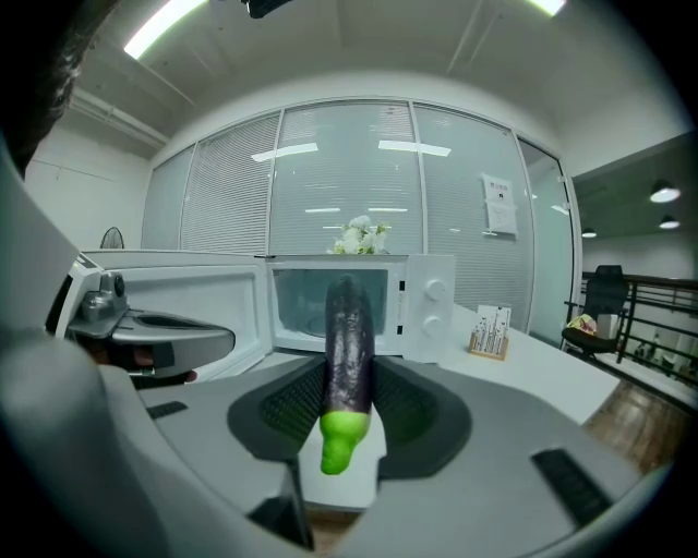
The point at 357,170 or the point at 232,358, farther from camera? Tell me briefly. -> The point at 357,170, by depth.
Let me know whether the point at 358,317 is farther from the camera than 23 centimeters. -> no
The point at 462,361 and the point at 405,148: which one is nearer to the camera? Tell me briefly. -> The point at 462,361, I think.
Between the point at 405,148 and the point at 232,358, how far is it? Tell me briefly. -> approx 143.2 centimeters
Tell me how far it is between the point at 357,170 and the point at 462,361. Tell me briefly. -> Best guess: 117.5 centimeters.
Is the distance from the camera to the point at 371,268 greater than the distance to the point at 286,198? -> no
